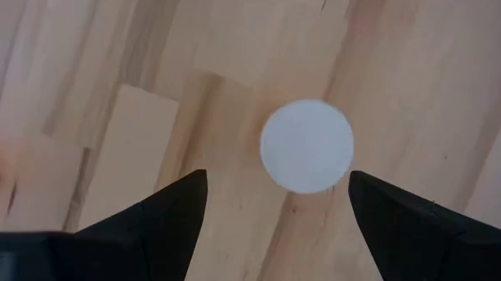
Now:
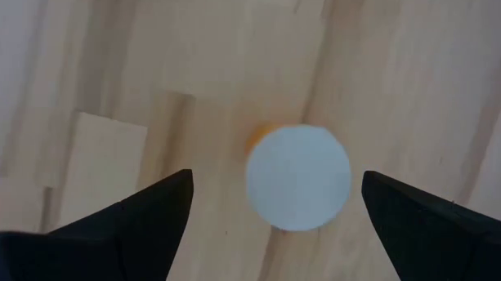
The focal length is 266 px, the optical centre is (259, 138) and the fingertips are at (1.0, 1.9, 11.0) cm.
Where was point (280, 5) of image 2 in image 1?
[309, 5]
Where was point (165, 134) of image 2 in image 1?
[195, 109]
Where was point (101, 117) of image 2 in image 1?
[140, 89]
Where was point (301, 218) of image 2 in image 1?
[311, 182]
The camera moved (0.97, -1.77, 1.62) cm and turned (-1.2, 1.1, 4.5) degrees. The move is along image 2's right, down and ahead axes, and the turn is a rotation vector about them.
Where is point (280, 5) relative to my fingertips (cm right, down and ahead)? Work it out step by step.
Same point in image 1: (309, 5)
Lens distortion: small
Without the rotation = (309, 5) rotated by (1.2, -1.1, -4.5) degrees = (293, -5)
Disparity in x = 293 - 280 = 13 px
Pixels from centre = 293 - 259 = 34 px
Depth = (focal length * move right - pixels from centre * move ahead) / disparity = (266 * 0.97 - 34 * 1.62) / 13 = (258.02 - 55.08) / 13 = 202.94 / 13 = 15.6 cm
Right of the camera = (x - centre x) * depth / focal length = (280 - 259) * 15.6 / 266 = 1.2 cm
Down from the camera = (y - centre y) * depth / focal length = (5 - 138) * 15.6 / 266 = -7.8 cm
From the fingertips = (right, down, depth) - fingertips = (1.2, -7.8, 15.6) - (1.0, 1.9, 11.0) = (0.2, -9.7, 4.6) cm
Between the fingers? no
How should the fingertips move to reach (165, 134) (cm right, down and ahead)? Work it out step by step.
Same point in image 1: (195, 109)
Lens distortion: small
Without the rotation = (195, 109) rotated by (1.2, -1.1, -4.5) degrees = (187, 109)
Disparity in y = 109 - 134 = -25 px
Pixels from centre = 109 - 138 = -29 px
Depth = (focal length * move down - pixels from centre * move ahead) / disparity = (266 * (-1.77) - (-29) * 1.62) / (-25) = (-470.82 - (-46.98)) / (-25) = -423.84 / (-25) = 17.0 cm
Right of the camera = (x - centre x) * depth / focal length = (165 - 259) * 17.0 / 266 = -6.0 cm
Down from the camera = (y - centre y) * depth / focal length = (134 - 138) * 17.0 / 266 = -0.3 cm
From the fingertips = (right, down, depth) - fingertips = (-6.0, -0.3, 17.0) - (1.0, 1.9, 11.0) = (-7.0, -2.2, 6.0) cm
Between the fingers? no
